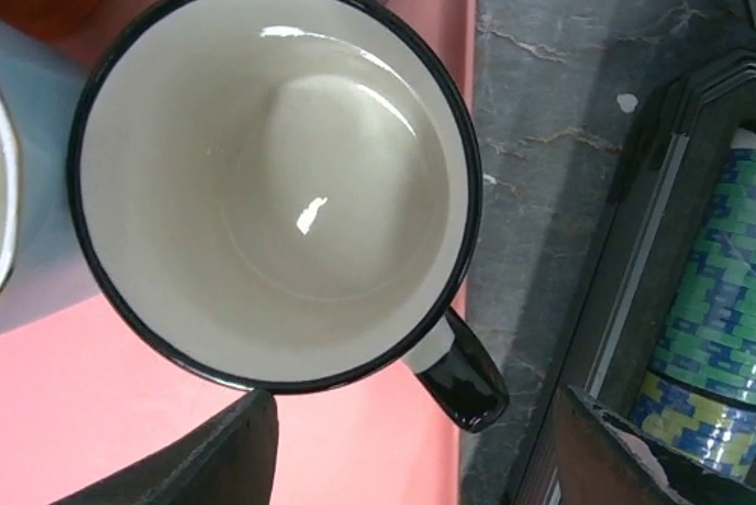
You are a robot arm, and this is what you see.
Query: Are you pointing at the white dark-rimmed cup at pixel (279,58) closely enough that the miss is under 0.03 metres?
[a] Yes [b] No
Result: [b] No
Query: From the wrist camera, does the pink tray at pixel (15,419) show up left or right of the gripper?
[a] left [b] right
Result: [a] left
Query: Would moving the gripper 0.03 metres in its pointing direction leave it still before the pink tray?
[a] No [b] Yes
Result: [b] Yes
